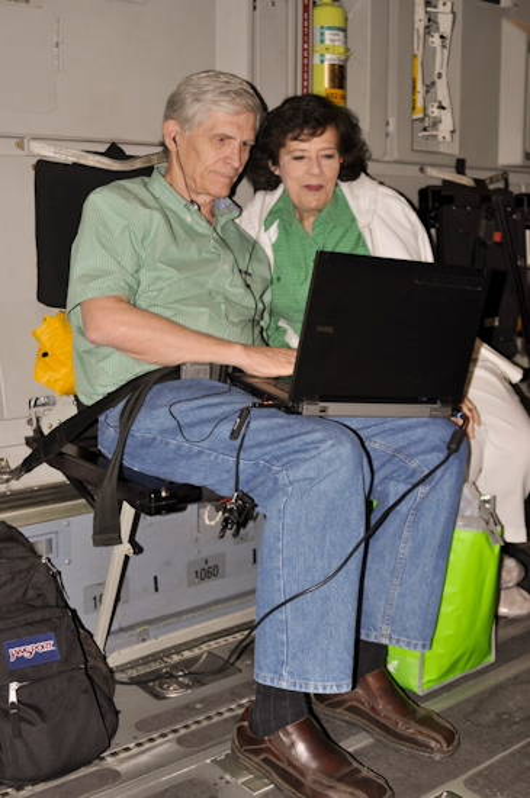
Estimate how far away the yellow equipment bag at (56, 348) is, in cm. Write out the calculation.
Edges: (57, 311), (63, 395)
Actual span ≈ 25.1 cm
Apparent span = √((63 - 57)² + (395 - 311)²) = 84 px
Focal length ≈ 840 px
Distance from the camera = focal length · actual span / apparent span = 840 · 25.1 / 84 = 251.0 cm
